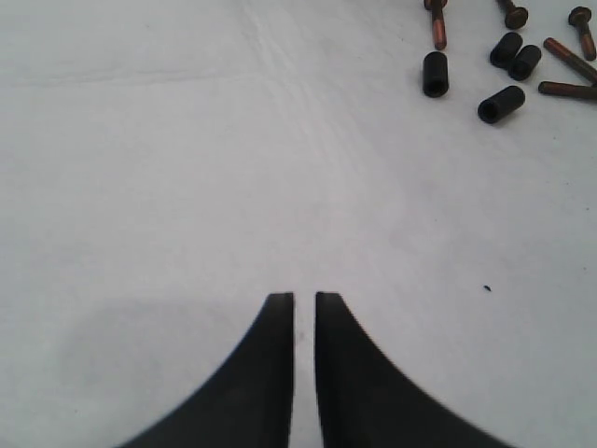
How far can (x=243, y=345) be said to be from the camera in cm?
8.9

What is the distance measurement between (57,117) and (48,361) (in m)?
0.140

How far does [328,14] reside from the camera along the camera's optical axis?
1.281 ft

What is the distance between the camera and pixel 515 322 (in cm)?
24.0

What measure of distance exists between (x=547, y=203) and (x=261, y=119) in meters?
0.192

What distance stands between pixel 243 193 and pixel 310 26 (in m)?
0.185

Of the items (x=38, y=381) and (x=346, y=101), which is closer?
(x=38, y=381)

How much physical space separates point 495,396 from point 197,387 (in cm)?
13.5

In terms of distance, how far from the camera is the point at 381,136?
307mm

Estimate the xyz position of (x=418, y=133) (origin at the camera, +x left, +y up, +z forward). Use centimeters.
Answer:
(-8.2, 4.9, 31.8)

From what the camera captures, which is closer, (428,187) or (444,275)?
(444,275)

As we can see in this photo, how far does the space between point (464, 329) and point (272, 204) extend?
0.385 ft

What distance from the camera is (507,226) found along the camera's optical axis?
11.04 inches

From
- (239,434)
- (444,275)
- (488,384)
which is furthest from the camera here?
(444,275)

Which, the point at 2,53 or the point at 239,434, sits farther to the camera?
the point at 2,53

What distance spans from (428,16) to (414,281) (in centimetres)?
28.5

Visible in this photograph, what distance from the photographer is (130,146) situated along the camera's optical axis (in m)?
0.260

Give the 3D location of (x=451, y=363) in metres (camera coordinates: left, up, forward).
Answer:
(-0.072, -0.075, 0.219)

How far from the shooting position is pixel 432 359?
21.8 cm

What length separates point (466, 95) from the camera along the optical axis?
35.8 centimetres

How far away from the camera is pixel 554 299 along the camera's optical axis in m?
0.254

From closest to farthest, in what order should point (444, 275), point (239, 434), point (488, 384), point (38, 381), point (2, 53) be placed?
1. point (239, 434)
2. point (38, 381)
3. point (488, 384)
4. point (444, 275)
5. point (2, 53)

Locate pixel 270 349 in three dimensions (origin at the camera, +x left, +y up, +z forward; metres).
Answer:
(0.005, -0.027, 0.087)
